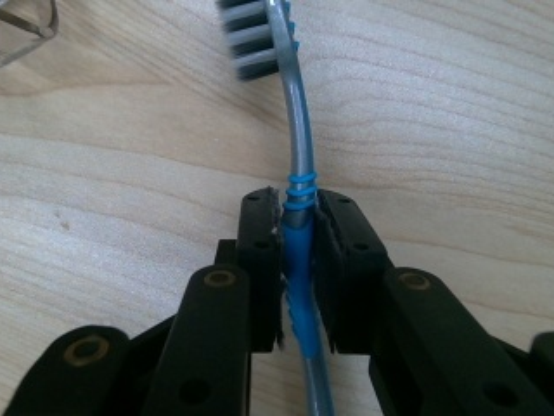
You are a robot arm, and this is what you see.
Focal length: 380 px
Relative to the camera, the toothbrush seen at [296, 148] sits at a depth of 8.9 centimeters.
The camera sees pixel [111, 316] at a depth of 12.1 centimeters.
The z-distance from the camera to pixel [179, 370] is 5.1 centimeters.
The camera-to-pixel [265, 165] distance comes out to 11.8 centimeters.
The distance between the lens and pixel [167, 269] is 12.0 centimeters.
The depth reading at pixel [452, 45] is 11.6 centimeters.
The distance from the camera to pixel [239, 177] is 11.8 centimeters.
